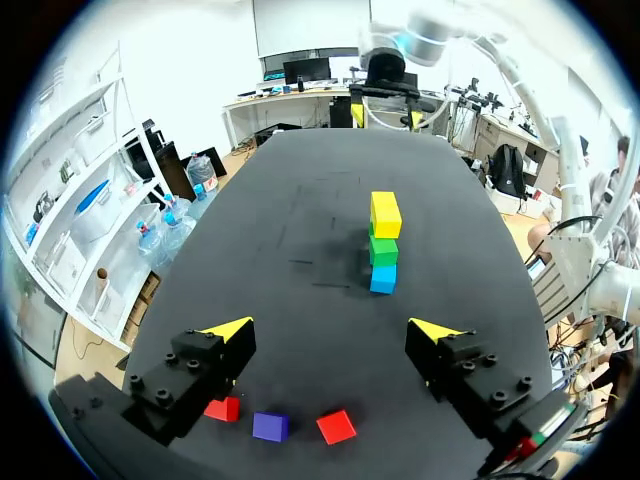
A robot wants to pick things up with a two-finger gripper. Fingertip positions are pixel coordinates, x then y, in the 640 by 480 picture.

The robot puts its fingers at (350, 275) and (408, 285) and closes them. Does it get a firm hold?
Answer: No

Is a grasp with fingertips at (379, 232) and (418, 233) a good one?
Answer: No

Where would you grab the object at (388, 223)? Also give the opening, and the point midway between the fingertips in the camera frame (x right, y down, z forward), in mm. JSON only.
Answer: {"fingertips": [[363, 234], [405, 236]], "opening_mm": 54, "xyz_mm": [70, -11, 261]}

